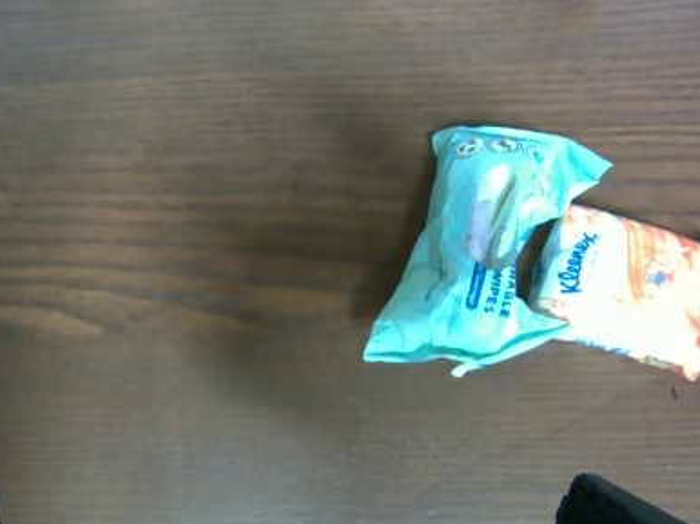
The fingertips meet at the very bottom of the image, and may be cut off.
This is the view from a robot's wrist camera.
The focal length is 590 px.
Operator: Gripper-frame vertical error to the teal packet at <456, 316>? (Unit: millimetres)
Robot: down by 33 mm
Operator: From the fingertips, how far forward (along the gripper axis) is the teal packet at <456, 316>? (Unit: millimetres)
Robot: around 129 mm
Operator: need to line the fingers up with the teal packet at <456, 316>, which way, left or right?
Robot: right
